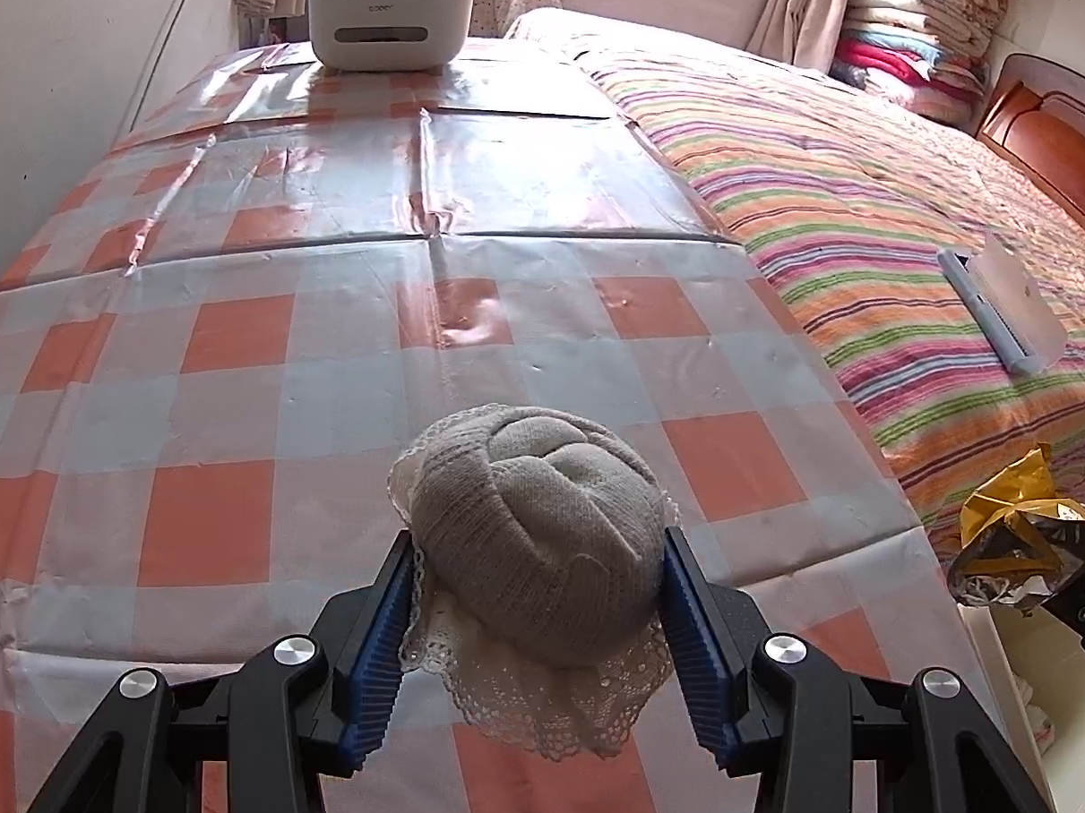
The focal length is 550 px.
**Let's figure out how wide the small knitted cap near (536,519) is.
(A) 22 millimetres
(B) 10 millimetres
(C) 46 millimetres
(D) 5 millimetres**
(C)

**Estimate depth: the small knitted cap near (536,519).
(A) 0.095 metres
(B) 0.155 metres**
(A)

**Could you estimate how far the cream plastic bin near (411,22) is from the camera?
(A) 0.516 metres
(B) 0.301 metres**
(A)

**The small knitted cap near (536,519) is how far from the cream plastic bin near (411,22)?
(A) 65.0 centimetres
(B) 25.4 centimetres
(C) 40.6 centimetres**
(A)

